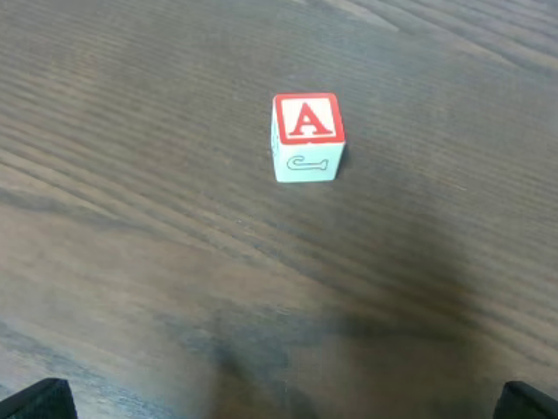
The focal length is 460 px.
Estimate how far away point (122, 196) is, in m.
0.22
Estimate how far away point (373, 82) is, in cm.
26.1
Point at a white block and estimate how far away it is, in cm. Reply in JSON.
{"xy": [307, 127], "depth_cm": 20.5}
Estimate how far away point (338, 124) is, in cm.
20.7
